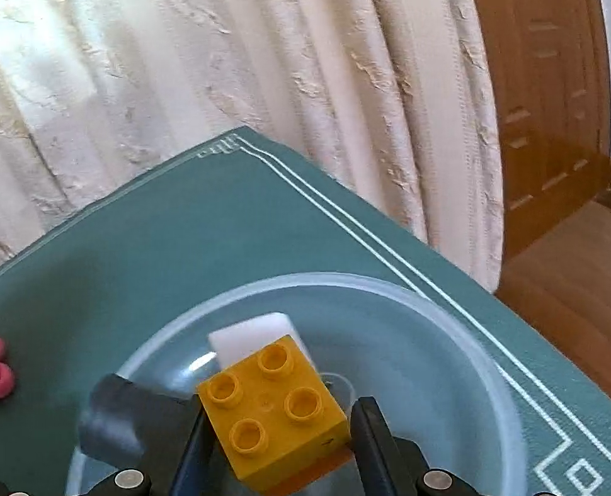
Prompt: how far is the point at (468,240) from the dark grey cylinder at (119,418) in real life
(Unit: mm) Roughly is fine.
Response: approximately 800 mm

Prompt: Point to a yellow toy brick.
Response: (273,412)

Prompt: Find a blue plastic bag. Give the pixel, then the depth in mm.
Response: no blue plastic bag in view

